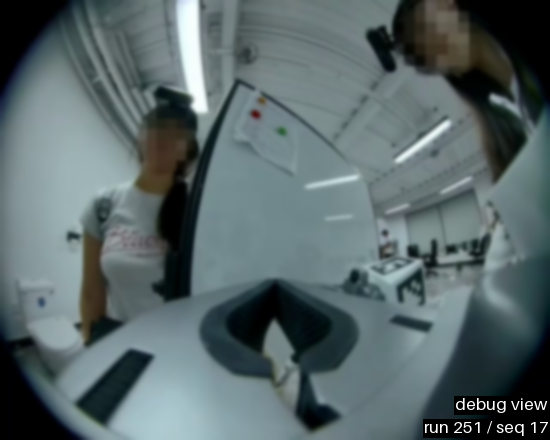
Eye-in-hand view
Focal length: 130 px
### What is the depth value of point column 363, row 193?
around 805 mm

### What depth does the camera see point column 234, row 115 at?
around 277 mm

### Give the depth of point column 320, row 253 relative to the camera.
around 365 mm

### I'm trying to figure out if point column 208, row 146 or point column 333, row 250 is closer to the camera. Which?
point column 208, row 146

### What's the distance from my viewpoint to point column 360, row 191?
around 768 mm

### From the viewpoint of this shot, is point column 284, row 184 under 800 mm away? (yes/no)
yes

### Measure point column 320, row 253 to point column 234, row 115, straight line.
around 452 mm

